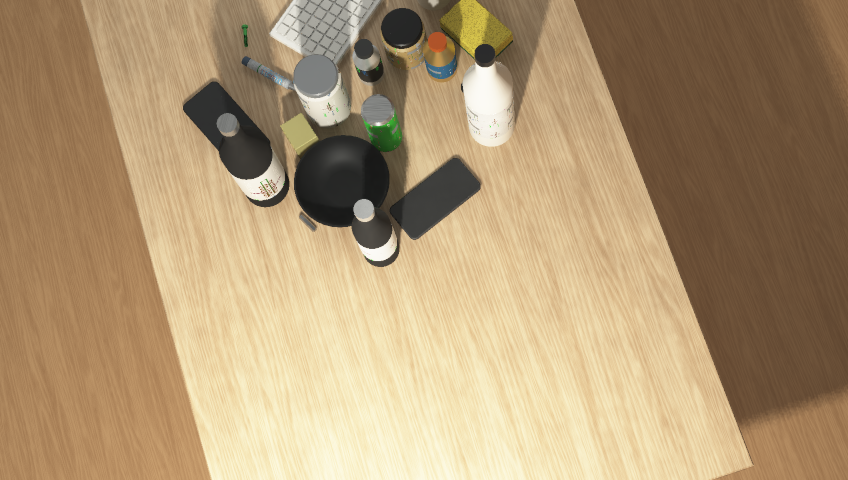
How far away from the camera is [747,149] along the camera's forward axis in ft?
9.349

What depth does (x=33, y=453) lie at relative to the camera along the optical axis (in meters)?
2.804

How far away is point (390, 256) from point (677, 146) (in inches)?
36.09

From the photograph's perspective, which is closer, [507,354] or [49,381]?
[507,354]

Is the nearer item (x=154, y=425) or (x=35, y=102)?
(x=154, y=425)

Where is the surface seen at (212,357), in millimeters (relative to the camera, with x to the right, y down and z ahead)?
(-338, 188, 2208)

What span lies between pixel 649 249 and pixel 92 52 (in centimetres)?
143.1

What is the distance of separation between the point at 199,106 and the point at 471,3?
486 millimetres

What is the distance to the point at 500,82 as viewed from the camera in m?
2.057

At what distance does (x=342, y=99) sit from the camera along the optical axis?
87.30 inches

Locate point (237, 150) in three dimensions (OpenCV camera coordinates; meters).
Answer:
(-0.277, -0.133, 2.049)

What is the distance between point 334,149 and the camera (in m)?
2.260

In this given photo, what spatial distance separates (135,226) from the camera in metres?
2.914

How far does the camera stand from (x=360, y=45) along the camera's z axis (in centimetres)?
220.7

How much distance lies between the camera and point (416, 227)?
2228 mm

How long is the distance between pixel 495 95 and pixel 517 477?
0.584 m

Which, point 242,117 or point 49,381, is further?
point 49,381
